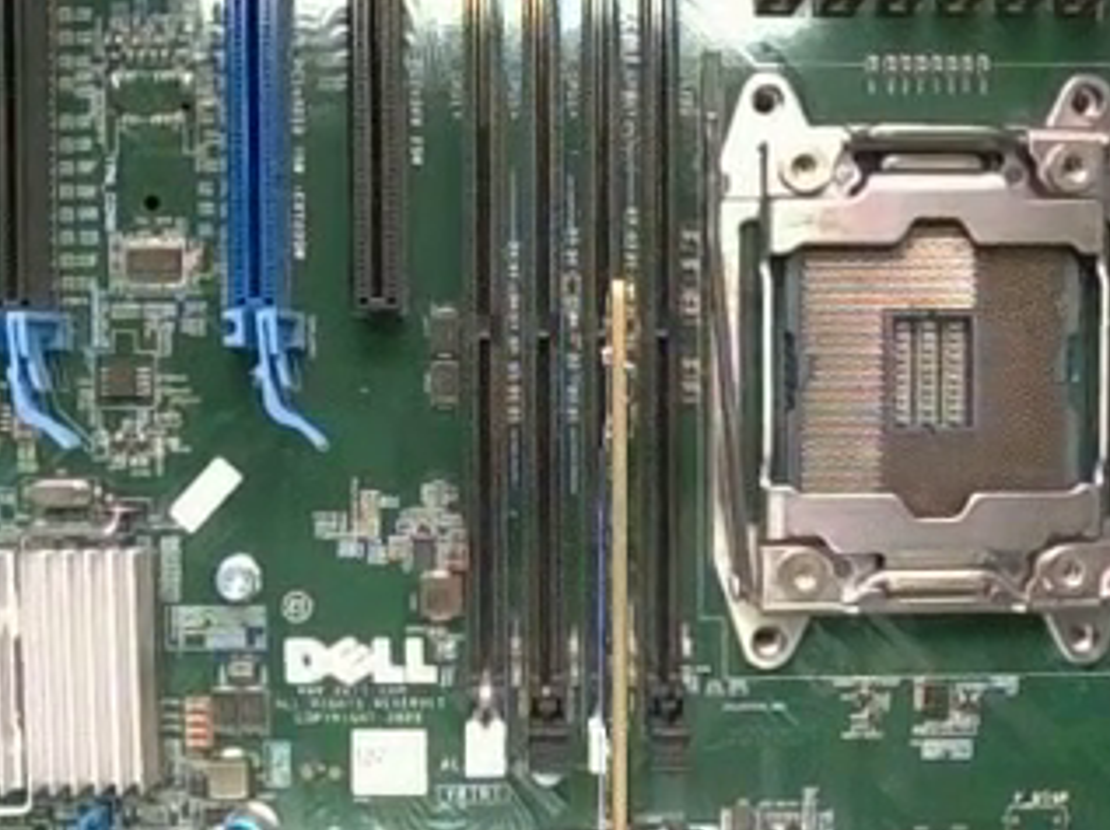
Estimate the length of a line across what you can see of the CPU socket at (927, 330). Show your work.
Actual size ≈ 8.4 cm
Edge pixels: (925, 129), (931, 612)
Apparent size = √((931 - 925)² + (612 - 129)²) = 483 px
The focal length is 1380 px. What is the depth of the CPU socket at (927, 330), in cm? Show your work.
Depth = focal length · actual size / apparent size = 1380 · 8.4 / 483 = 24.0 cm
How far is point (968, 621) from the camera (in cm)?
24.6
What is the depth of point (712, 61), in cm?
23.9
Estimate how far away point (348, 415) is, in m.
0.243
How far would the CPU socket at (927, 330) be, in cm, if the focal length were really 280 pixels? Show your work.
Depth = focal length · actual size / apparent size = 280 · 8.4 / 483 = 4.9 cm
